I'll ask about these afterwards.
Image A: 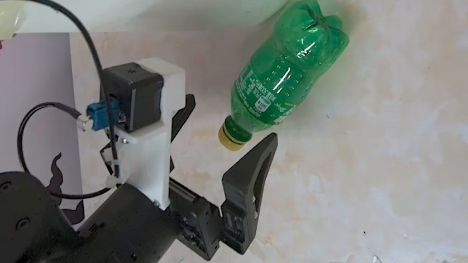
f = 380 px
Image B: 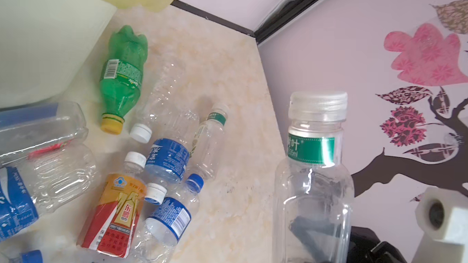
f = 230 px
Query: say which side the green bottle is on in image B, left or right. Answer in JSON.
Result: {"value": "left"}
